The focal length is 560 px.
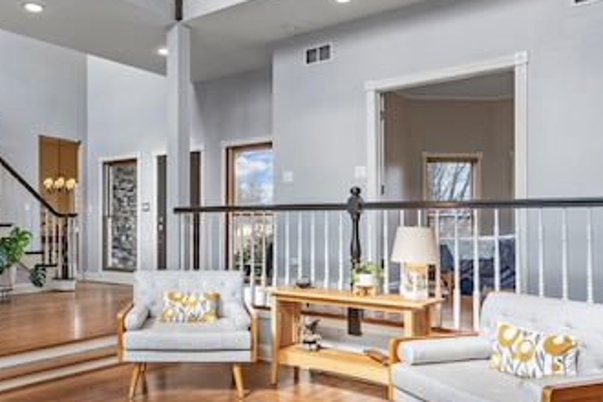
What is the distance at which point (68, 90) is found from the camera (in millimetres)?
8918

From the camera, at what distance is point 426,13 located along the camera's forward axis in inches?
209

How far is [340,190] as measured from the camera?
5.67m

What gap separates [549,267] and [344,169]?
1.99 meters

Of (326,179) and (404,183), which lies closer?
(326,179)

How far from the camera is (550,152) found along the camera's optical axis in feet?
15.4

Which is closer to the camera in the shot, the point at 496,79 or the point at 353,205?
the point at 353,205

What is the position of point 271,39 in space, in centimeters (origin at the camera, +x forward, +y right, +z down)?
(603, -36, -170)

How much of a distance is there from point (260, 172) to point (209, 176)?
0.74m

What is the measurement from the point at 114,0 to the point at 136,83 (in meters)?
4.00

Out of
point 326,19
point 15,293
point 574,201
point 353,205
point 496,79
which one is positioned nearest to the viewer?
point 574,201

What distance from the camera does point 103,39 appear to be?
18.4 feet

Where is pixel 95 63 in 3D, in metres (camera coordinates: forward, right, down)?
(9.14, -3.49, -2.32)

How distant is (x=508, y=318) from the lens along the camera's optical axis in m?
3.01

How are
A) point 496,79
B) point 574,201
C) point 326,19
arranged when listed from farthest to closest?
1. point 496,79
2. point 326,19
3. point 574,201

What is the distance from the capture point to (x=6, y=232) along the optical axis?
685 cm

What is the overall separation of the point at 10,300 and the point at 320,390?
14.3 feet

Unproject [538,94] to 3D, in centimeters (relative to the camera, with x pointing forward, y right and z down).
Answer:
(478, 182, -82)

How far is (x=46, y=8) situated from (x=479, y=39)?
3.74m

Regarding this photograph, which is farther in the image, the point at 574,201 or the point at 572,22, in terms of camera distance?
the point at 572,22

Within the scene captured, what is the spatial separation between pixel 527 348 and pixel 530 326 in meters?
0.18

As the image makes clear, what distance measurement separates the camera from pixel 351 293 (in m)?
4.11

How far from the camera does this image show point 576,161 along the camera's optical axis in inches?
181
